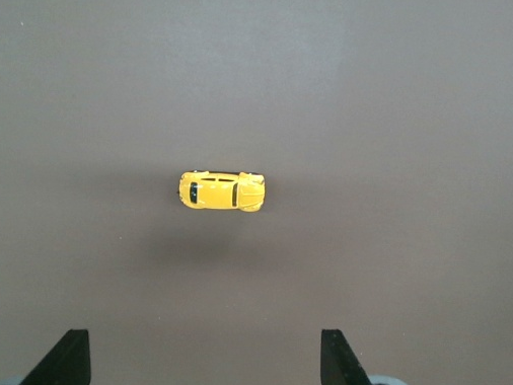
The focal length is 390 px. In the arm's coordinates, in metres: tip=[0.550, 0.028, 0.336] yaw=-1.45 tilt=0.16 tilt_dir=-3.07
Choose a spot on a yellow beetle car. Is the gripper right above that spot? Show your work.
Yellow beetle car: pixel (211, 189)
Going straight down, the gripper lands at: (224, 179)
Offset right in the picture ≈ -0.014 m
Offset up in the picture ≈ -0.010 m
Picture right, in the arm's axes = (cos(yaw), sin(yaw)) = (cos(-1.45), sin(-1.45)) = (0.121, -0.993)
Picture up, in the arm's axes = (-sin(yaw), cos(yaw)) = (0.993, 0.121)
Move = offset right × picture right + offset up × picture up = -0.014 × (0.121, -0.993) + (-0.010) × (0.993, 0.121) = (-0.012, 0.013) m
New position = tip + move = (0.550, 0.028) + (-0.012, 0.013) = (0.538, 0.041) m
Length of the move = √((-0.012)² + 0.013²) = 0.018 m
Lined up (within 0.02 m)? 0.018 < 0.02, so yes
